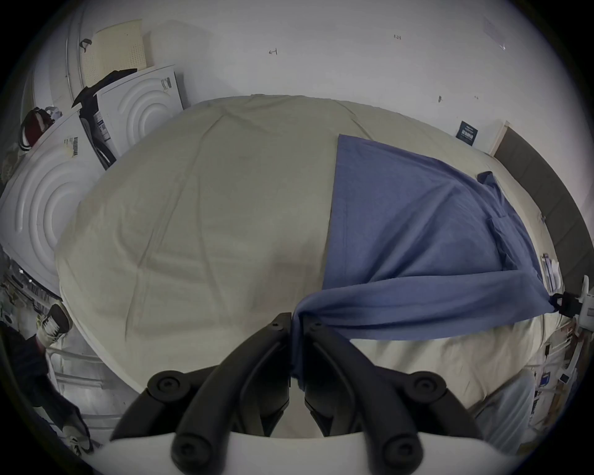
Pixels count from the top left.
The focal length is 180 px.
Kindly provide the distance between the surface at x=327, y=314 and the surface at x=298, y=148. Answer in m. 0.313 meters
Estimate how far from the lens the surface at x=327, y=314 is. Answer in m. 0.124 meters
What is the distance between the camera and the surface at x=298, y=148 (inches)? 12.8 inches
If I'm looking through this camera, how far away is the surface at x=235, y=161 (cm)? 29.9 centimeters
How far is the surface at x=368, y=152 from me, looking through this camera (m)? 0.319 meters
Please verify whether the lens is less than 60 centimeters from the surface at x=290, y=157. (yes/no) yes
